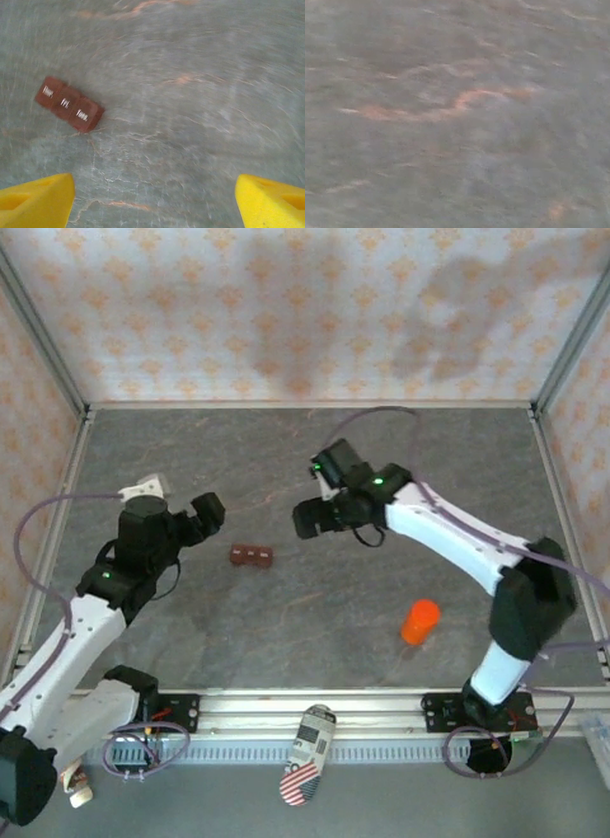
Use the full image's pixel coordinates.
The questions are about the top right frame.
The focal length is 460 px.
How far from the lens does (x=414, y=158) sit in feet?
1.064

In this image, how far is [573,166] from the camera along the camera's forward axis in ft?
1.322

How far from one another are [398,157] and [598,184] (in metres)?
0.190

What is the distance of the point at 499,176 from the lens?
0.358m

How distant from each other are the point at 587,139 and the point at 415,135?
0.173 meters

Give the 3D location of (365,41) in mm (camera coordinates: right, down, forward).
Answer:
(-68, -54, 336)

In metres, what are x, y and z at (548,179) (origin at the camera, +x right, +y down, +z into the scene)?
(0.073, 0.052, 0.383)

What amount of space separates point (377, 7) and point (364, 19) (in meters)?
0.017

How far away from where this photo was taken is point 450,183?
333mm

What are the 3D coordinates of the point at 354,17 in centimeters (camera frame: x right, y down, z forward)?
(-7.7, -7.3, 33.9)

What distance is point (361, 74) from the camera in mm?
325

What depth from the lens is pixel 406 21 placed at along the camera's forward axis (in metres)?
0.363

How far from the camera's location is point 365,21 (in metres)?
0.342

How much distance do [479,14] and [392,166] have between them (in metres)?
0.170

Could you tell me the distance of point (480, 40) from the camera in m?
0.400

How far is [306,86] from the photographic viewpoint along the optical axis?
30.0cm

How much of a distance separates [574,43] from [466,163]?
0.196 meters

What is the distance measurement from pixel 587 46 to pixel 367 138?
0.270 meters
